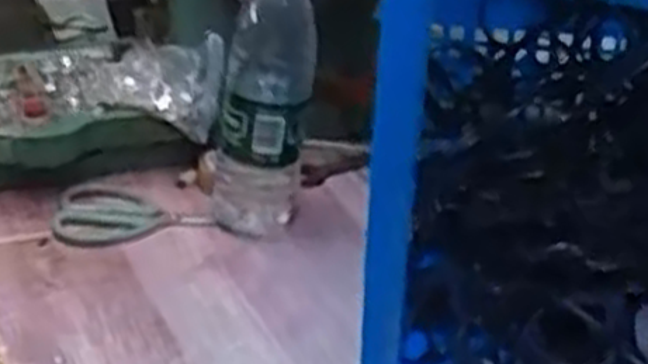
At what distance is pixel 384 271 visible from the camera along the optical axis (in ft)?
1.838

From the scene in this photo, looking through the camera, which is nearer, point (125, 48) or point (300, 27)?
point (300, 27)

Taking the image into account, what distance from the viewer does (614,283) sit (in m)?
0.674

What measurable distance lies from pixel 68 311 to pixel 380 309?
29.9 centimetres

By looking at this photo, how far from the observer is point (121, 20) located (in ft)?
3.294

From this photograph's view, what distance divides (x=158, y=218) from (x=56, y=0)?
432mm

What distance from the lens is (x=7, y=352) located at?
73.2cm

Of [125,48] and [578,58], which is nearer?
[578,58]

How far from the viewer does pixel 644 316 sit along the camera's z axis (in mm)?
661

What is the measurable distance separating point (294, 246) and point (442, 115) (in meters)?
0.199

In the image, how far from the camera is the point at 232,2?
0.915 m

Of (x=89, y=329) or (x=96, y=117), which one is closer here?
(x=89, y=329)

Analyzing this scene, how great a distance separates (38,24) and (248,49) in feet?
1.041

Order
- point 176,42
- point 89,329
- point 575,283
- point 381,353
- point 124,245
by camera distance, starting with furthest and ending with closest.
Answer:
1. point 176,42
2. point 124,245
3. point 89,329
4. point 575,283
5. point 381,353

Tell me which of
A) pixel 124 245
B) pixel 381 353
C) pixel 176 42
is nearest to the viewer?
pixel 381 353

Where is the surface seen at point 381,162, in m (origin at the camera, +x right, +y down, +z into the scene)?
(0.027, -0.009, 0.517)

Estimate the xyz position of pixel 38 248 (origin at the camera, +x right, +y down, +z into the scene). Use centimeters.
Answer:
(-21.5, 5.0, 84.7)

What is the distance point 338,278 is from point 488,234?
116mm

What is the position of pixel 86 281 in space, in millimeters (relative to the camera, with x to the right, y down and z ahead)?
(-173, 73, 816)

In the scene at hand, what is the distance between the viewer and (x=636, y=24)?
884 mm

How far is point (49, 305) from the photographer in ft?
2.595

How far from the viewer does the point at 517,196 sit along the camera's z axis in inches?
32.57

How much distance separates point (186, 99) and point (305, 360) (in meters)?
0.279
